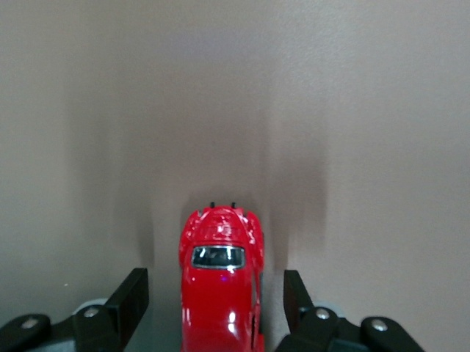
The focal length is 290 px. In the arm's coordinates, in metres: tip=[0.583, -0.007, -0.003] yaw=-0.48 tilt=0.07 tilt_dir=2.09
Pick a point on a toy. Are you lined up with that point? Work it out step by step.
Toy: at (222, 241)
Where the gripper would land: (218, 280)
Offset right in the image ≈ 0.008 m
Offset up in the image ≈ 0.038 m
Image right, in the arm's axes = (cos(yaw), sin(yaw)) = (cos(-0.48), sin(-0.48)) = (0.887, -0.462)
Image up, in the arm's axes = (-sin(yaw), cos(yaw)) = (0.462, 0.887)
Move = offset right × image right + offset up × image up = 0.008 × (0.887, -0.462) + 0.038 × (0.462, 0.887) = (0.025, 0.030) m
Goal = tip + move = (0.583, -0.007) + (0.025, 0.030) = (0.608, 0.023) m
Distance to move = √(0.025² + 0.030²) = 0.039 m
Lined up (within 0.02 m)? 0.039 ≥ 0.02, so no
